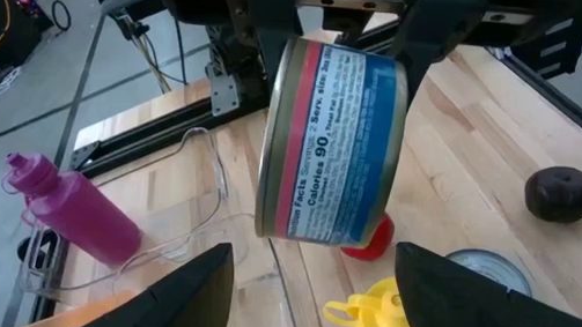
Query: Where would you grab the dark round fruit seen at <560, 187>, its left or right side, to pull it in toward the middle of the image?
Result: left
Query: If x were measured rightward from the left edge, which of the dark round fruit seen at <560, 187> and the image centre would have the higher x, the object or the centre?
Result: the object
